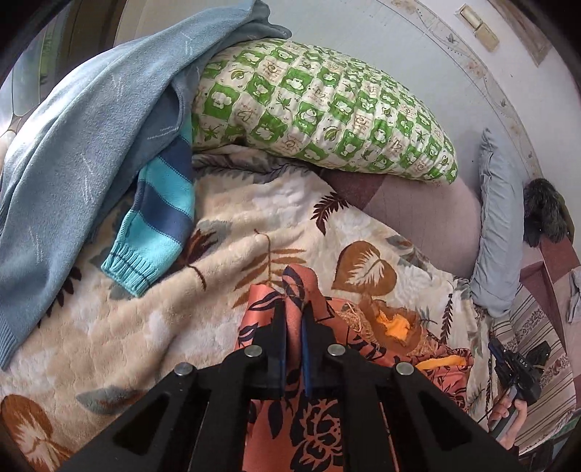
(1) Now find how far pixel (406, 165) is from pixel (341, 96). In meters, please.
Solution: 0.163
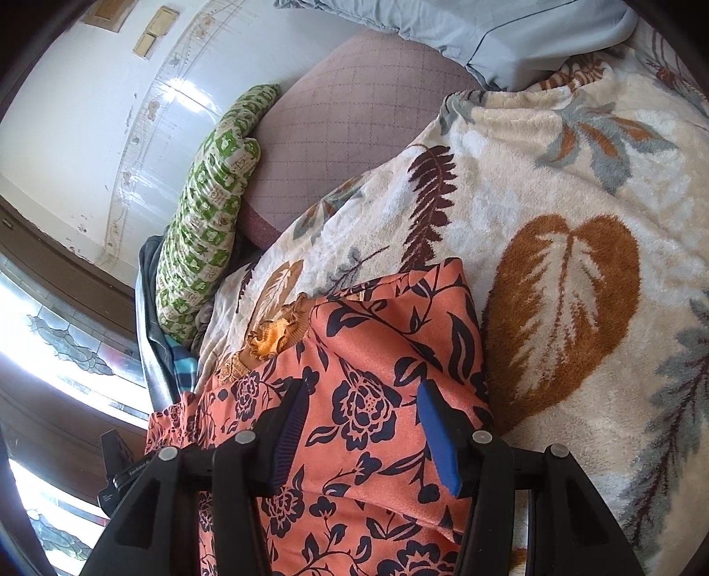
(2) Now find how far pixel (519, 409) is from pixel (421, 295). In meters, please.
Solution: 0.099
